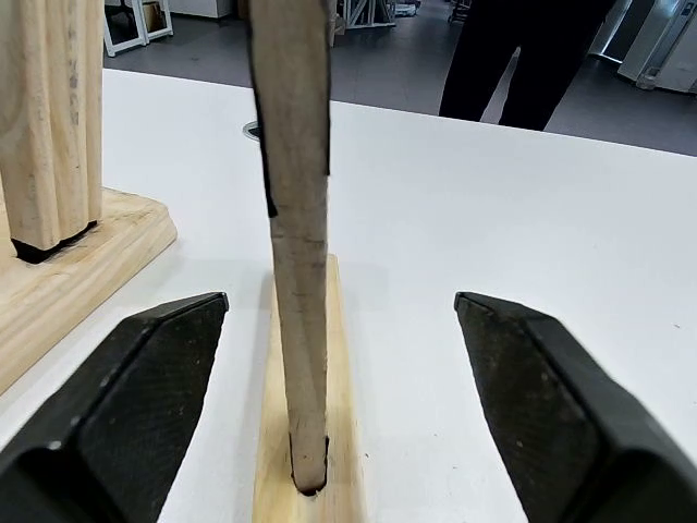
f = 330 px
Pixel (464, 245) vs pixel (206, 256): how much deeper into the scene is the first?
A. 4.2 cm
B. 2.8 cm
A.
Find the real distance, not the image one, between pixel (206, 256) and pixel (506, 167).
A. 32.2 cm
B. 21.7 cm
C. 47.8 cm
A.
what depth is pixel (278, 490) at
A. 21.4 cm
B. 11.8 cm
B.
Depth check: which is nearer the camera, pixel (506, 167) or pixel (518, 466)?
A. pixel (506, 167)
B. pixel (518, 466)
B.
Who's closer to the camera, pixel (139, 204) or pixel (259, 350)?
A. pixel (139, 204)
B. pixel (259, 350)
B.
